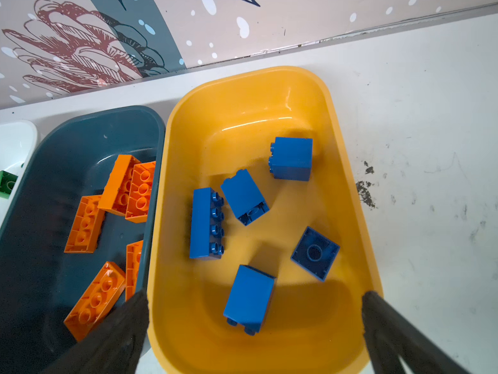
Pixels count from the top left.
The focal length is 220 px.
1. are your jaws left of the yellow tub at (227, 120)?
Nope
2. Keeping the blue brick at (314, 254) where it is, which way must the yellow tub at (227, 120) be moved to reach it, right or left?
right
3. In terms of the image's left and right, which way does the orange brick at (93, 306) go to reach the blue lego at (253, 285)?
right
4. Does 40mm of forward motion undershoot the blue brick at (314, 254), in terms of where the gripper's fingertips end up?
Yep
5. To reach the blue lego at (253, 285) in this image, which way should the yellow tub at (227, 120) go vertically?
down
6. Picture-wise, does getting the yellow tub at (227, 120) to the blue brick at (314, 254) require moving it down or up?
down
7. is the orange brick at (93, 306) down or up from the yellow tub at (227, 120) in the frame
down
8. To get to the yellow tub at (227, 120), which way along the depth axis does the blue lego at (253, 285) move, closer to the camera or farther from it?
farther
